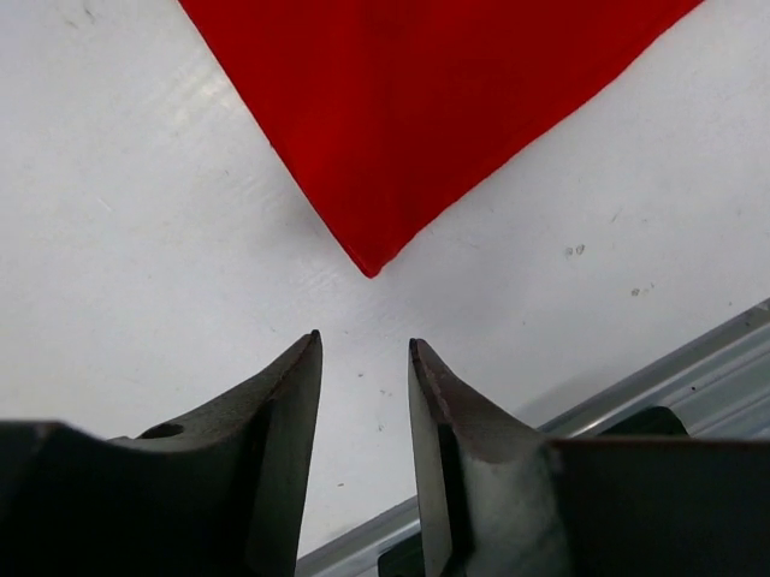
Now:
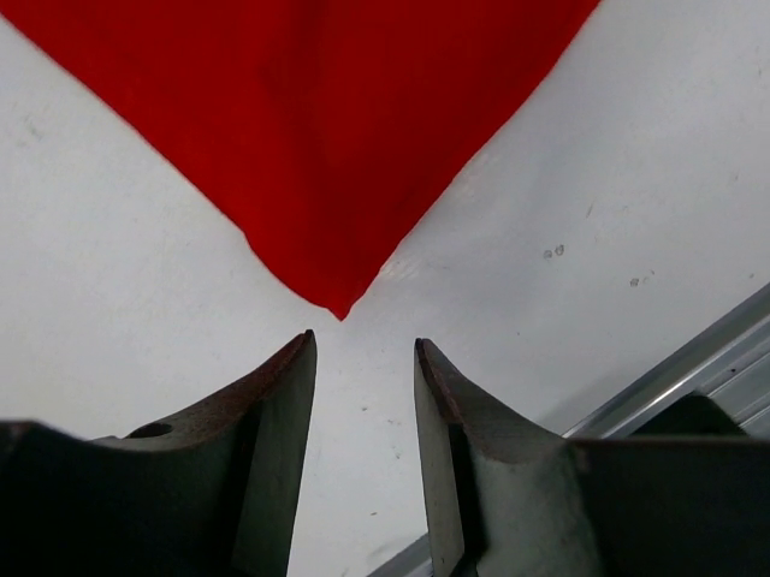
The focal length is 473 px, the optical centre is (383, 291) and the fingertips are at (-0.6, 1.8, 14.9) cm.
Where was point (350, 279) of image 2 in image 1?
[388, 239]
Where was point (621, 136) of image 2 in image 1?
[657, 154]
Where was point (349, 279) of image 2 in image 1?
[387, 239]
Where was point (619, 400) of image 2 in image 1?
[592, 403]
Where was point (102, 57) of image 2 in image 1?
out of view
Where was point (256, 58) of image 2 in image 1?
out of view
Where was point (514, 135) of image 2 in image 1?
[566, 132]
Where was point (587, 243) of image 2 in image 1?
[605, 247]
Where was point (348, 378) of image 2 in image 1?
[353, 340]
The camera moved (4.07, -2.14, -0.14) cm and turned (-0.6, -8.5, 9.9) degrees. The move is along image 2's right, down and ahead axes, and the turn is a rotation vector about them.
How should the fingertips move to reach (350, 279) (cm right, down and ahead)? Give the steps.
In image 1: (388, 239)
Lens distortion: small
With the camera's turn undone = (388, 239) rotated by (0.6, 8.5, -9.9) degrees = (449, 227)
Disparity in x = 449 - 350 = 99 px
Pixels from centre = 449 - 383 = 66 px
Depth = (focal length * move right - pixels from centre * move ahead) / disparity = (473 * 4.07 - 66 * (-0.14)) / 99 = (1925.11 - (-9.24)) / 99 = 1934.35 / 99 = 19.5 cm
Right of the camera = (x - centre x) * depth / focal length = (350 - 383) * 19.5 / 473 = -1.4 cm
Down from the camera = (y - centre y) * depth / focal length = (279 - 291) * 19.5 / 473 = -0.5 cm
From the fingertips = (right, down, depth) - fingertips = (-1.4, -0.5, 19.5) - (-0.6, 1.8, 14.9) = (-0.8, -2.3, 4.6) cm
Would closing now pinch that exact spot? no
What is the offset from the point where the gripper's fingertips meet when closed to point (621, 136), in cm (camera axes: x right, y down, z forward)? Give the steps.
In image 1: (657, 154)
Lens distortion: small
With the camera's turn undone = (657, 154) rotated by (0.6, 8.5, -9.9) degrees = (729, 78)
Disparity in x = 729 - 621 = 108 px
Pixels from centre = 729 - 383 = 346 px
Depth = (focal length * move right - pixels from centre * move ahead) / disparity = (473 * 4.07 - 346 * (-0.14)) / 108 = (1925.11 - (-48.44)) / 108 = 1973.55 / 108 = 18.3 cm
Right of the camera = (x - centre x) * depth / focal length = (621 - 383) * 18.3 / 473 = 9.2 cm
Down from the camera = (y - centre y) * depth / focal length = (136 - 291) * 18.3 / 473 = -6.0 cm
From the fingertips = (right, down, depth) - fingertips = (9.2, -6.0, 18.3) - (-0.6, 1.8, 14.9) = (9.8, -7.8, 3.4) cm
Would closing now pinch that exact spot? no
